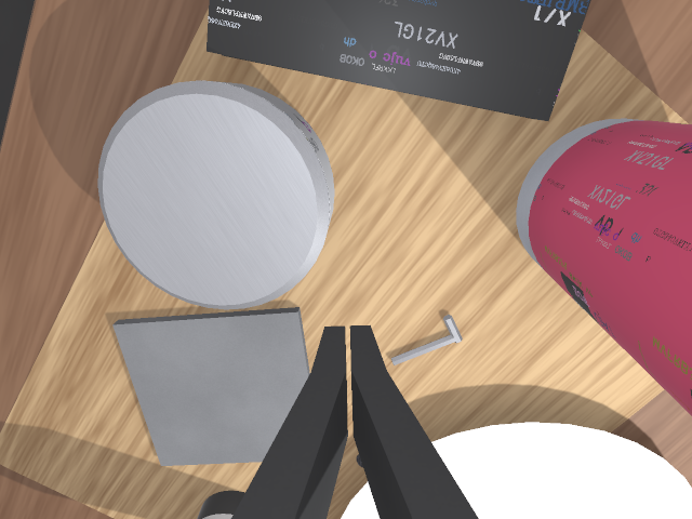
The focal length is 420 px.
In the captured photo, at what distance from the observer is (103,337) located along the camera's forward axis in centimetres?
21.4

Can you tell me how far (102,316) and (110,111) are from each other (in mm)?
99

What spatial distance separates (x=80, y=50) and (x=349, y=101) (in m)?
0.108

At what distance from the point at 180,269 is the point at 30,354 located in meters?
0.127

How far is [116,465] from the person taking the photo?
247 mm

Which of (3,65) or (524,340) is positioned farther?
(3,65)

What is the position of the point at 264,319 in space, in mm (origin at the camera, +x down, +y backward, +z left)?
(29, -201, 39)

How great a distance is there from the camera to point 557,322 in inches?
7.90

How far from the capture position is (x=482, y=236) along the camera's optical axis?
0.612ft

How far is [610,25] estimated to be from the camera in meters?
0.155

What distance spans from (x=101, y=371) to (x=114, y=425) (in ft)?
0.119

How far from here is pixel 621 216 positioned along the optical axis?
112 millimetres

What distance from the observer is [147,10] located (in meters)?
0.160

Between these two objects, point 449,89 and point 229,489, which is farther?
point 229,489

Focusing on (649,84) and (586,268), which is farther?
(649,84)

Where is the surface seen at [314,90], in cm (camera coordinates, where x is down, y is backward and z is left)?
(-6.7, -16.7, 1.3)

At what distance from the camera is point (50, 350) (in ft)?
0.717
